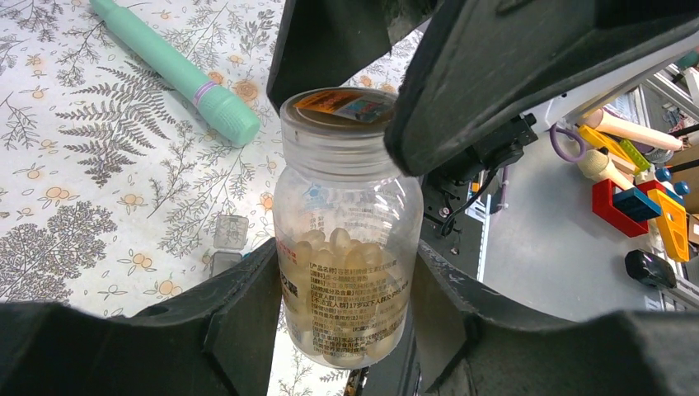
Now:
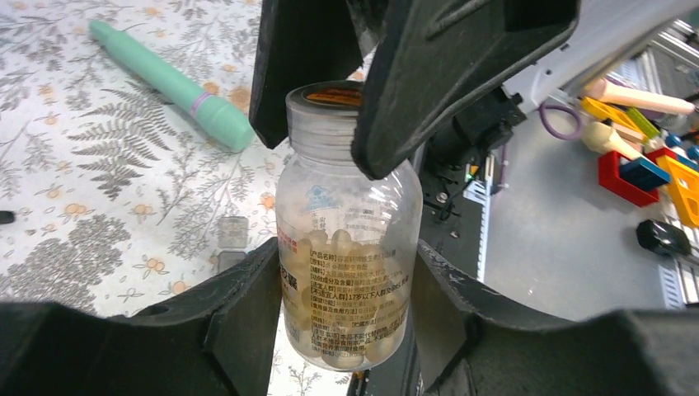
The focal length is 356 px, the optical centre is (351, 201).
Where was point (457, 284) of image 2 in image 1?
on the gripper
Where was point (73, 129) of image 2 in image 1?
[63, 107]
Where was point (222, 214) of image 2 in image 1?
[219, 211]
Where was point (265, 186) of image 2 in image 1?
[266, 186]
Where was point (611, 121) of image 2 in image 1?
[606, 150]
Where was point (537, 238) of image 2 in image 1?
[533, 261]
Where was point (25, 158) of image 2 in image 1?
[5, 133]
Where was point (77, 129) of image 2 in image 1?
[67, 106]
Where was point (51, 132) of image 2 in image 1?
[37, 107]
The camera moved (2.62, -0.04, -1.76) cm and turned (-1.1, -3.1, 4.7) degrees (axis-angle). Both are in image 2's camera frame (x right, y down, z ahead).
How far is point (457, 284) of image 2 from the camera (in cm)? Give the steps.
Same point in image 1: it moves with the camera, so can't triangulate
Depth by eye ≈ 9.4 cm
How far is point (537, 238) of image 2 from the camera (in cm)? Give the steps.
Same point in image 1: (533, 261)
Lens distortion: small
Without the rotation = (533, 261) rotated by (1.1, 3.1, -4.7) degrees = (562, 239)
Shift in x = 562 - 537 = 25 px
Pixels from centre = 562 - 351 = 211 px
Depth = (focal length × move right - pixels from centre × move ahead) / shift = (356 × 2.62 - 211 × (-1.76)) / 25 = (932.72 - (-371.36)) / 25 = 1304.08 / 25 = 52.2 cm
